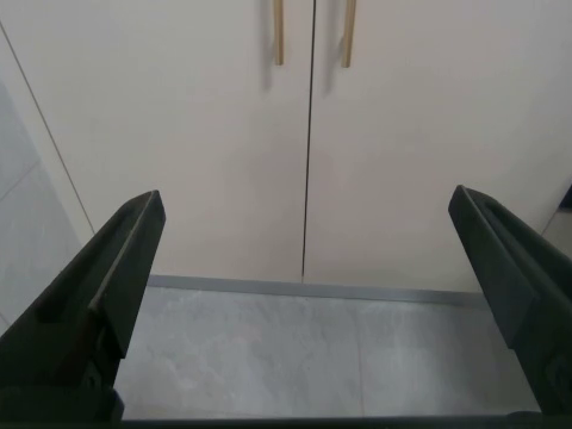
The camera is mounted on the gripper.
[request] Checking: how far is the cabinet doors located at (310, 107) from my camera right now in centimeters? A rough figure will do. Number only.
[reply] 56
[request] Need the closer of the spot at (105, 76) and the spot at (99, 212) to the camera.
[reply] spot at (105, 76)
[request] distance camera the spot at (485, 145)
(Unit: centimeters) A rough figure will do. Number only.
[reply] 58
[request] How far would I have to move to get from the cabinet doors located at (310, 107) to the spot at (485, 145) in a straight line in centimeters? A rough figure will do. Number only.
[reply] 27
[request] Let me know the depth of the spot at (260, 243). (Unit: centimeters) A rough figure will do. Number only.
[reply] 75
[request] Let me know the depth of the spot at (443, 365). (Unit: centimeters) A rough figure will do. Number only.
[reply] 81
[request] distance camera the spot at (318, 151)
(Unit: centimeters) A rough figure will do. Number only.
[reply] 61
